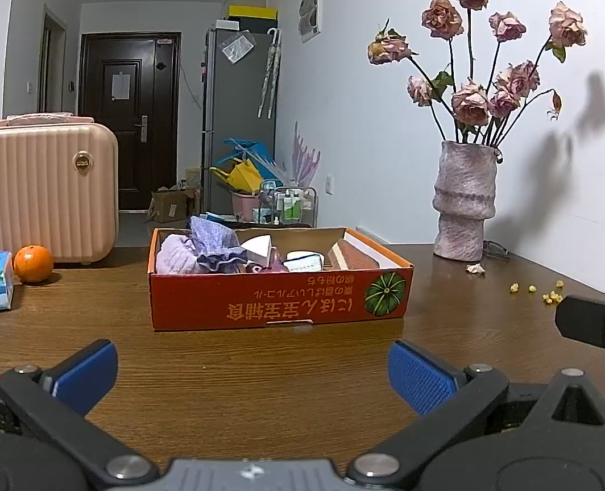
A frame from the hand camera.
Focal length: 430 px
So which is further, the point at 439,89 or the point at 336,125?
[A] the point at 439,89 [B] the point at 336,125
[B] the point at 336,125
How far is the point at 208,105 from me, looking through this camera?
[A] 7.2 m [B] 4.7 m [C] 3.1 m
[C] 3.1 m
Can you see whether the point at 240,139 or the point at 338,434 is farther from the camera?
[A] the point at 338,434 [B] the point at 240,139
[B] the point at 240,139
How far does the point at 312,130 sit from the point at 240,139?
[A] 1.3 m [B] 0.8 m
[B] 0.8 m
